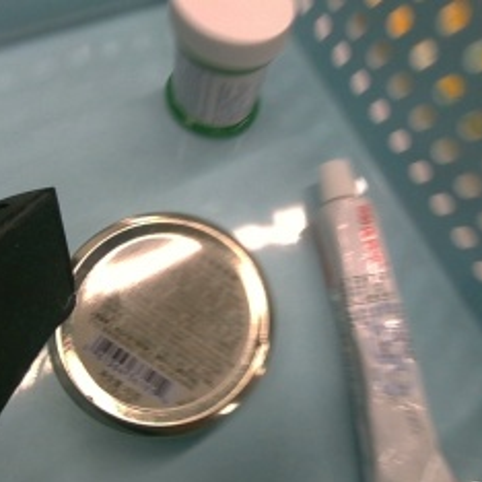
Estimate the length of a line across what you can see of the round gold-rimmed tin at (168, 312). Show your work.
True span ~ 6.5 cm
Edges: (139, 430), (191, 220)
Span in the image = sqrt((191 - 139)**2 + (430 - 220)**2) = 216 px
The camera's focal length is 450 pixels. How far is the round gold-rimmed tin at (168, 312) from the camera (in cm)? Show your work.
Depth = focal length * true span / span in the image = 450 * 6.5 / 216 = 13.5 cm
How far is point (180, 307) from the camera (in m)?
0.14
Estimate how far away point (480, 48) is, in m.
0.13
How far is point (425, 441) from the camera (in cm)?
14.4
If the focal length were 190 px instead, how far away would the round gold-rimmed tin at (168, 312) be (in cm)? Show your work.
Depth = focal length * true span / span in the image = 190 * 6.5 / 216 = 5.7 cm
